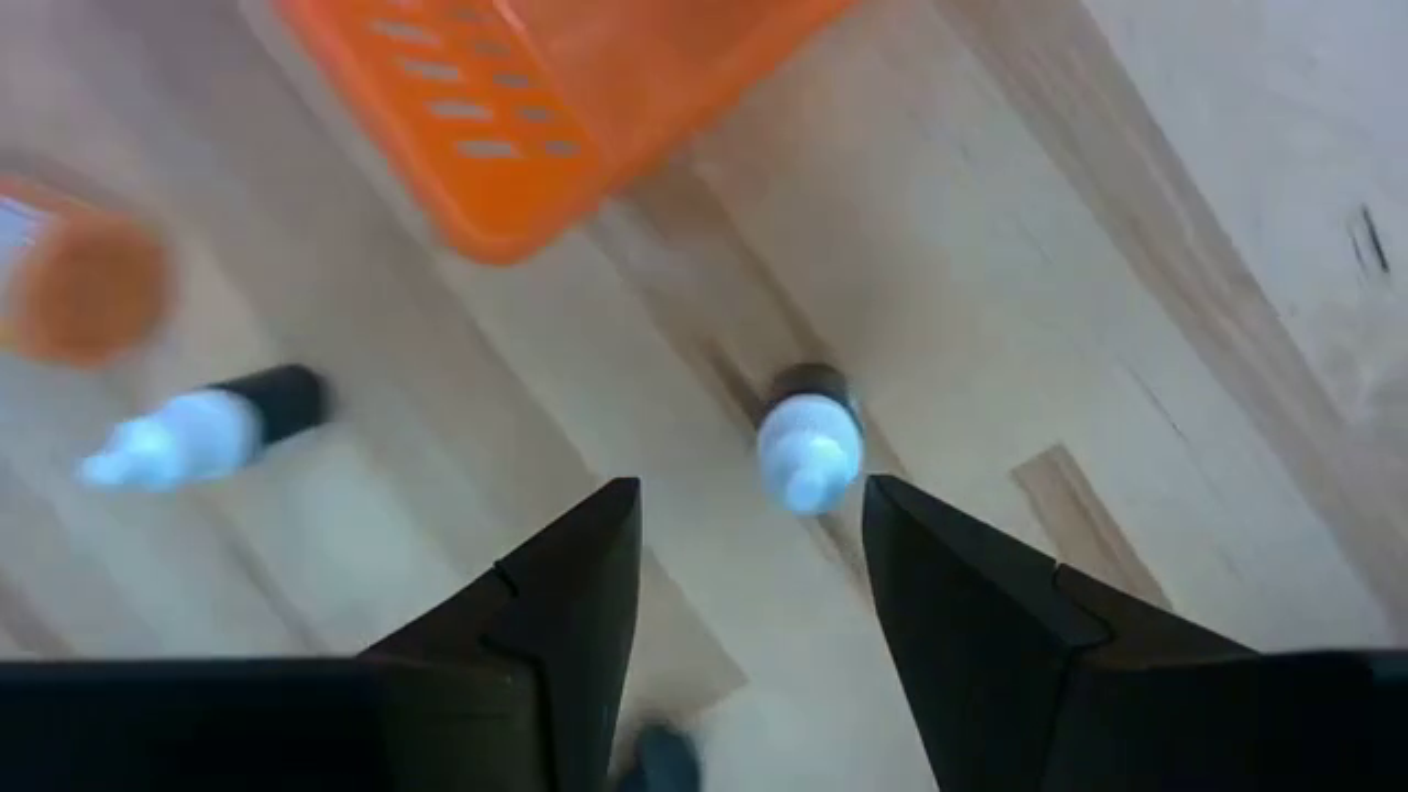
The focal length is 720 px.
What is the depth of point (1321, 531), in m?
0.139
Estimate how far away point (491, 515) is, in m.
0.170
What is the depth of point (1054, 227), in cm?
13.4
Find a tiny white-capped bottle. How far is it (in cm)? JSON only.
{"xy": [808, 447], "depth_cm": 11.0}
